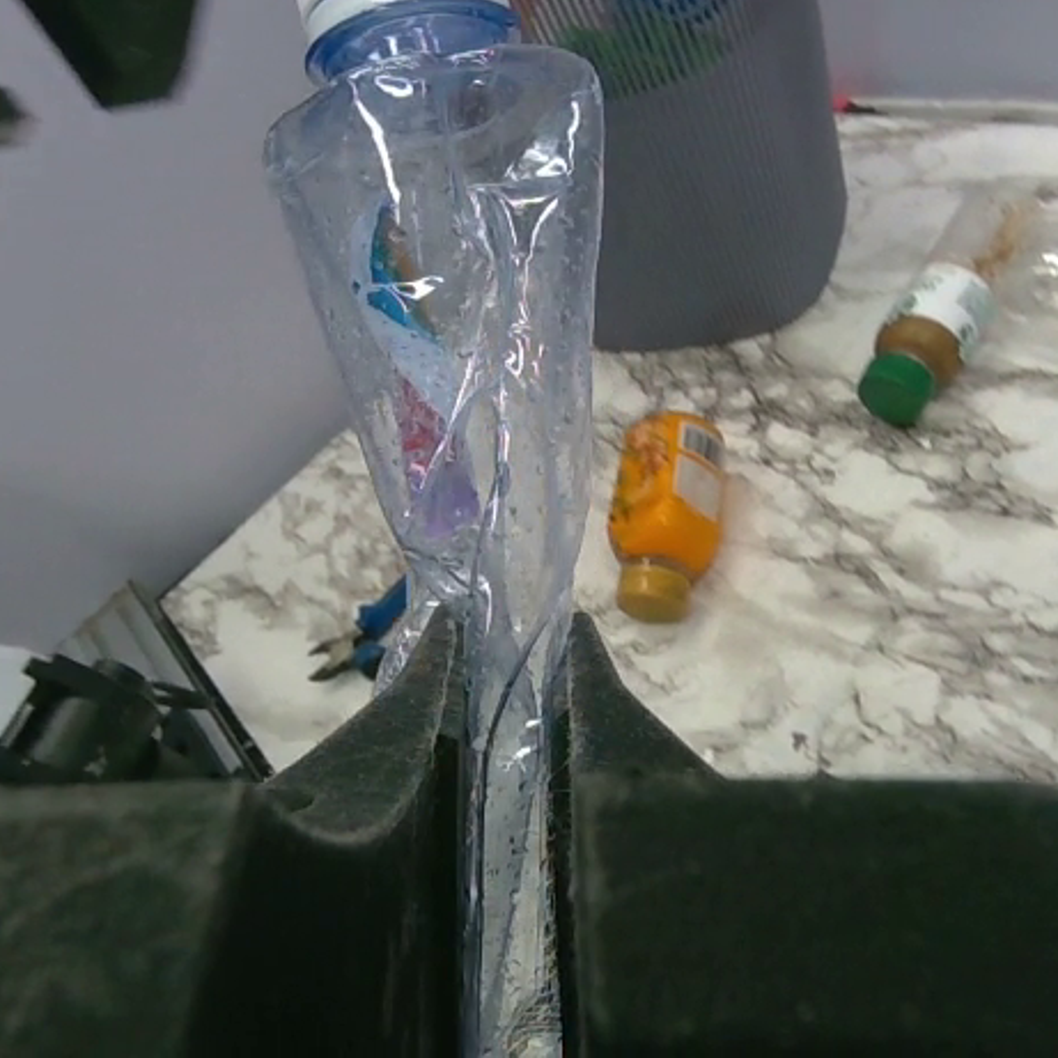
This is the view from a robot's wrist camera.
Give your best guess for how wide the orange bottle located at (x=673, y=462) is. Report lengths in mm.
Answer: about 65 mm
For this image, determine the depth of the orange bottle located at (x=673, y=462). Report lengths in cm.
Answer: about 50.8 cm
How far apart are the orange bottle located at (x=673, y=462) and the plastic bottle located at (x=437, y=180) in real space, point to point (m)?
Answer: about 0.399 m
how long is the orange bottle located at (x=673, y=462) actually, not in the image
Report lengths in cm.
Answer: about 12.3 cm
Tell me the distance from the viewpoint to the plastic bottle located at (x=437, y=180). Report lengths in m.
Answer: about 0.117 m
